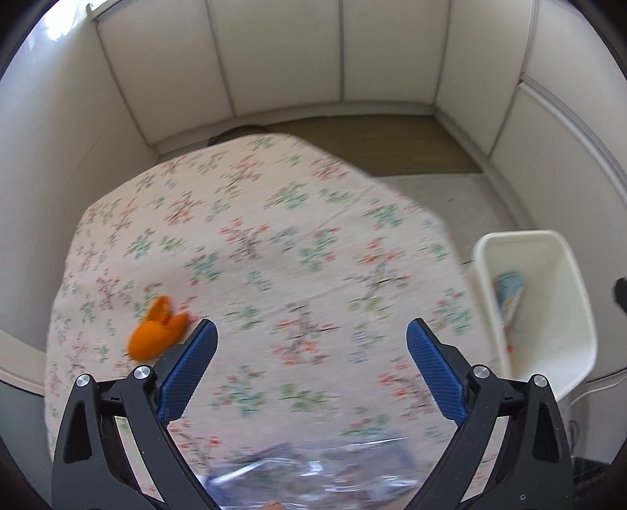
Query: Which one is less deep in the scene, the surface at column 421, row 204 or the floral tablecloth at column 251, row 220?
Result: The floral tablecloth at column 251, row 220
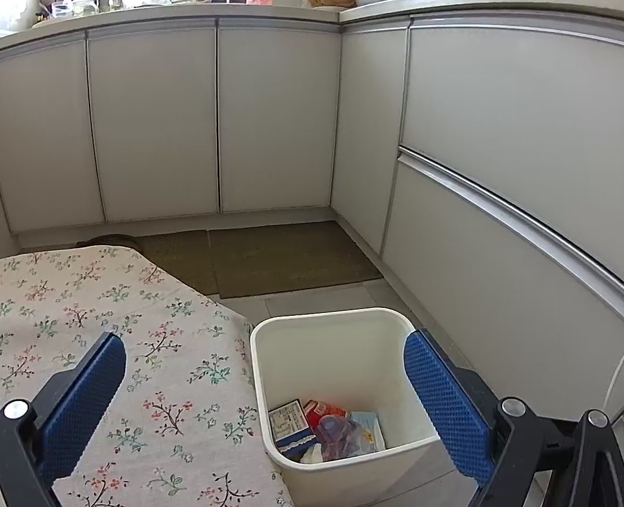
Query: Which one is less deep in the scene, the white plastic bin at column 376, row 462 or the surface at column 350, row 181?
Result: The white plastic bin at column 376, row 462
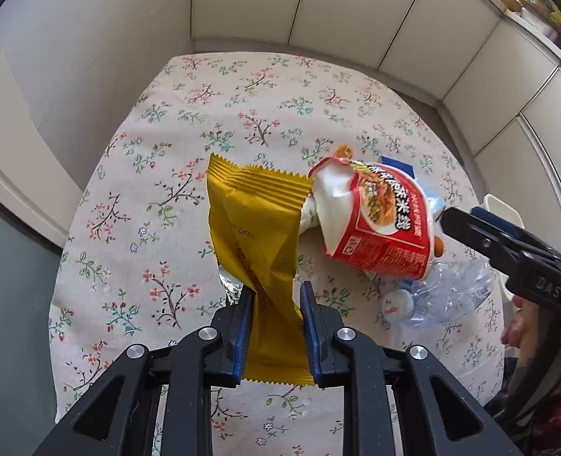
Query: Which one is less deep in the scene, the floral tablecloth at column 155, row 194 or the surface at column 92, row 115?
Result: The floral tablecloth at column 155, row 194
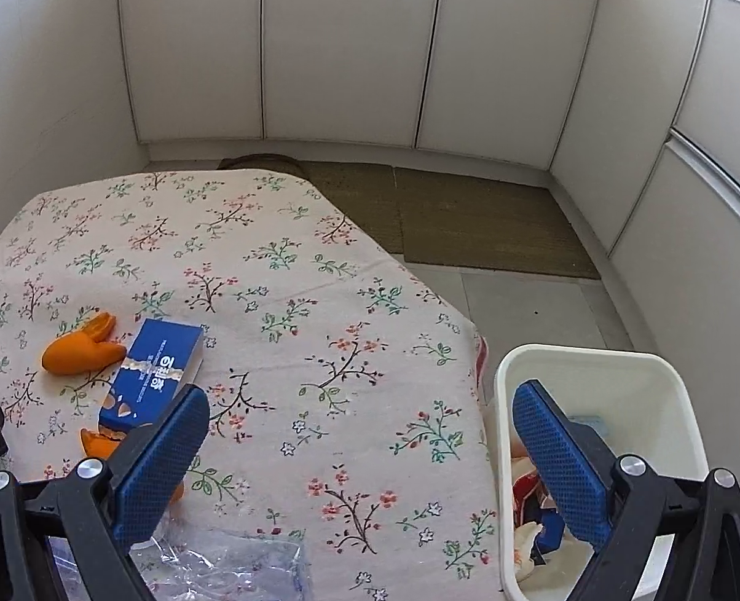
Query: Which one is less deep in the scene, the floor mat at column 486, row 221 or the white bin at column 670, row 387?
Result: The white bin
